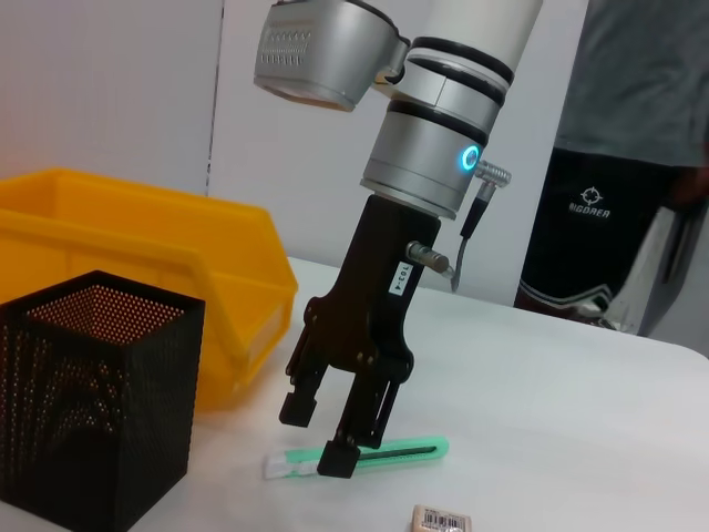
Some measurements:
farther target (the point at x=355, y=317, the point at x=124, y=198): the point at x=124, y=198
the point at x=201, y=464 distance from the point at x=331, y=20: 26.7 cm
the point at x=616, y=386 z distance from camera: 61.3 cm
